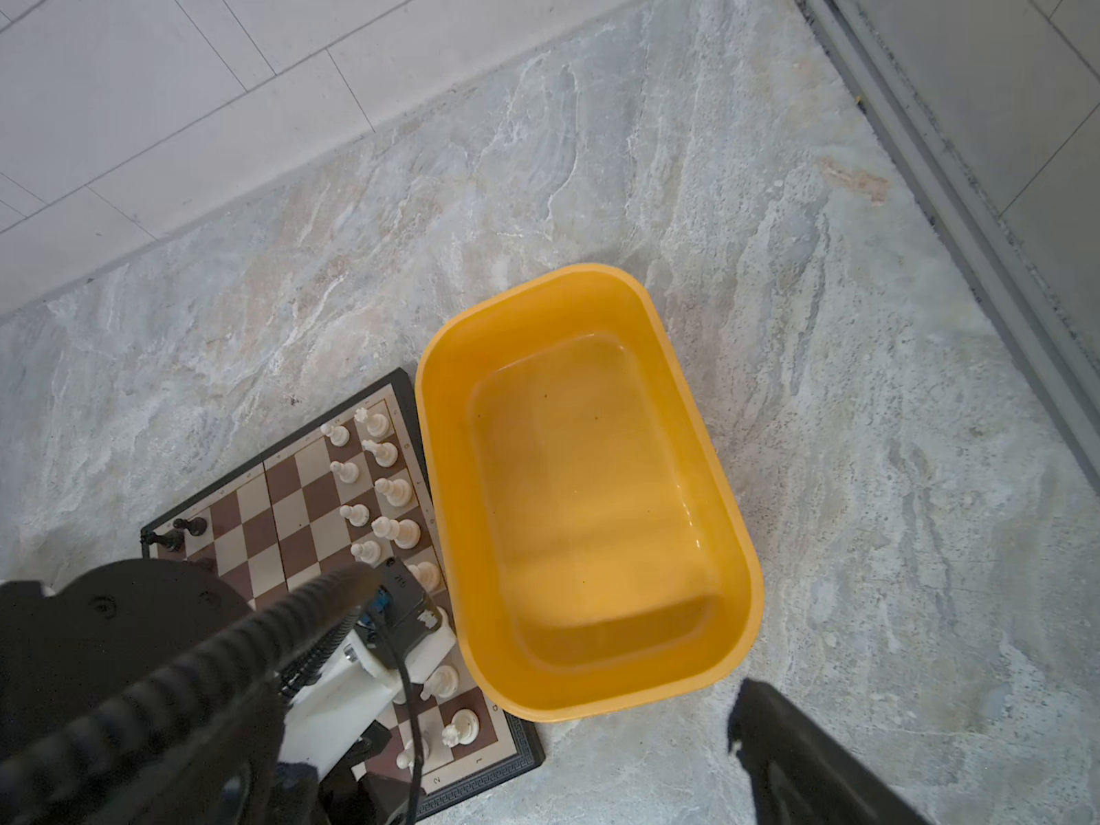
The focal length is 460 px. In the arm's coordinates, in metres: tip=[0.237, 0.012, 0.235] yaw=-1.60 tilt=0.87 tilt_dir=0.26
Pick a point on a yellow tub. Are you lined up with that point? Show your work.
Yellow tub: pixel (746, 572)
Spot straight below the gripper: (612, 655)
Offset right in the image ~ 0.076 m
Offset up in the image ~ 0.039 m
Image right, in the arm's axes = (cos(yaw), sin(yaw)) = (cos(-1.60), sin(-1.60)) = (-0.029, -1.000)
Image up, in the arm's axes = (-sin(yaw), cos(yaw)) = (1.000, -0.029)
Move = offset right * image right + offset up * image up = 0.076 * (-0.029, -1.000) + 0.039 * (1.000, -0.029) = (0.037, -0.077) m
New position = tip + move = (0.237, 0.012) + (0.037, -0.077) = (0.274, -0.065) m
Length of the move = sqrt(0.037**2 + (-0.077)**2) = 0.085 m
Lined up (within 0.02 m)? 0.085 >= 0.02, so no
